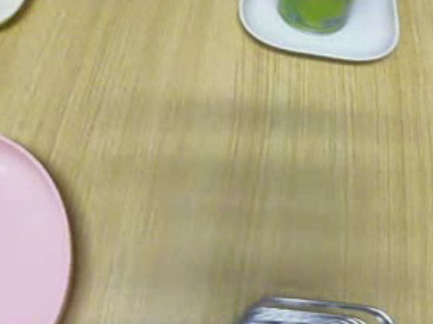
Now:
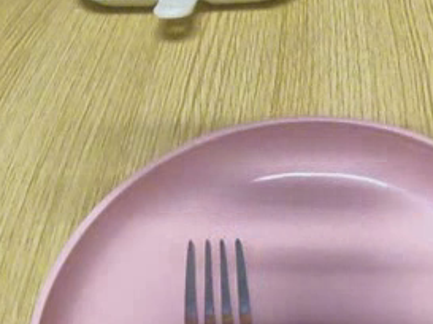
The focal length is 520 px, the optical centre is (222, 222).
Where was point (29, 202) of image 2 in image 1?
out of view
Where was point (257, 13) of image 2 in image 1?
out of view
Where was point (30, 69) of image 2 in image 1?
out of view
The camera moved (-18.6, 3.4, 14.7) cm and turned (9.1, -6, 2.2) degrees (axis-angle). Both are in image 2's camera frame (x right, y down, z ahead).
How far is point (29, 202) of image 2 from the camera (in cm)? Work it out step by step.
In image 1: out of view, so can't triangulate
Depth by eye ≈ 22.3 cm
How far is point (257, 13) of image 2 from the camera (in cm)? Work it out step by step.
In image 1: out of view, so can't triangulate
Depth by eye ≈ 28.3 cm
